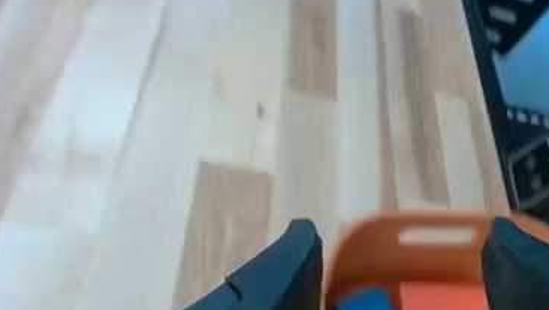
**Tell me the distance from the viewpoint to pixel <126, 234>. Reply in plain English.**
Looks like 0.272 metres.

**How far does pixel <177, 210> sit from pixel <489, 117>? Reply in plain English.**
Best guess: 0.274 metres.

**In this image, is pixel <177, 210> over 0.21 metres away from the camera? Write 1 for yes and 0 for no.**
1

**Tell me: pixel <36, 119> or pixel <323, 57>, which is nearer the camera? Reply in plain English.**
The closer one is pixel <36, 119>.

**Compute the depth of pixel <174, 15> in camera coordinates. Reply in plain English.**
I'd say 0.368 metres.

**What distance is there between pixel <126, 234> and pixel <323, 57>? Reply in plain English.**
0.203 metres or so.

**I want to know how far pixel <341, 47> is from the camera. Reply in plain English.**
Its depth is about 0.398 metres.

